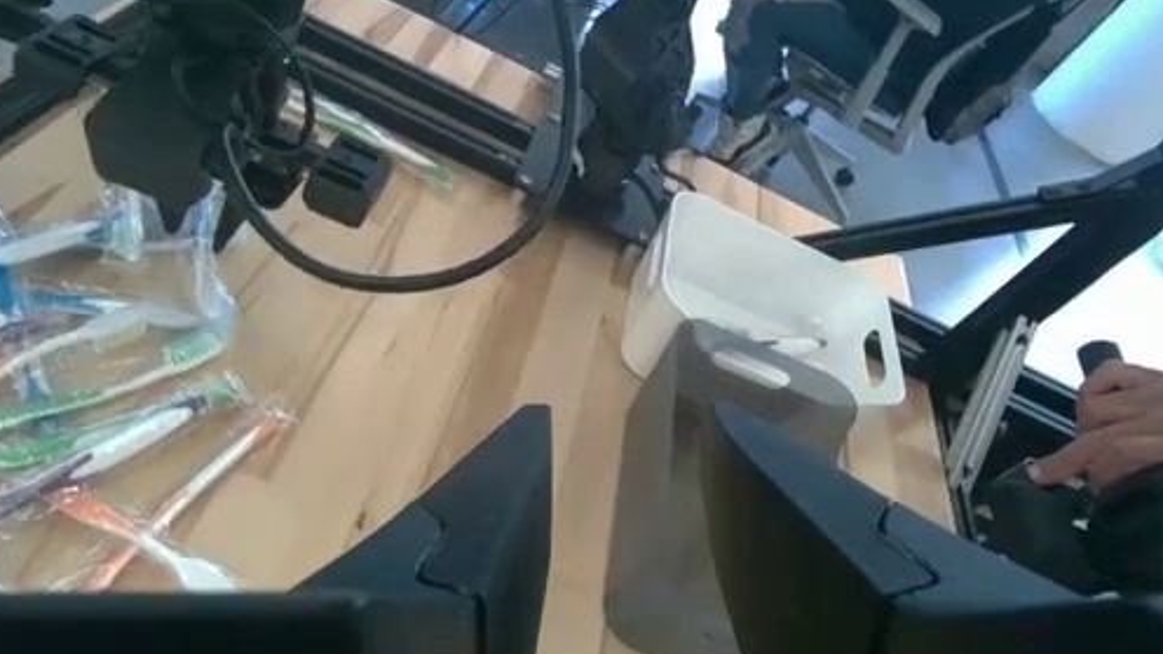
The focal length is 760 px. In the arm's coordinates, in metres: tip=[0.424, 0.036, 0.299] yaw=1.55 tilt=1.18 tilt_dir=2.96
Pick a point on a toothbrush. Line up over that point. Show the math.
Toothbrush: pixel (73, 498)
Spot straight below the gripper: below the picture
Gap right in the picture ≈ -0.143 m
Gap up in the picture ≈ 0.118 m
Picture right, in the arm's axes = (cos(yaw), sin(yaw)) = (cos(1.55), sin(1.55)) = (0.021, 1.000)
Picture up, in the arm's axes = (-sin(yaw), cos(yaw)) = (-1.000, 0.021)
Move = gap right × picture right + gap up × picture up = -0.143 × (0.021, 1.000) + 0.118 × (-1.000, 0.021) = (-0.121, -0.141) m
New position = tip + move = (0.424, 0.036) + (-0.121, -0.141) = (0.303, -0.105) m
Distance to move = √((-0.121)² + (-0.141)²) = 0.186 m
Already lined up (within 0.02 m)? 0.186 ≥ 0.02, so no
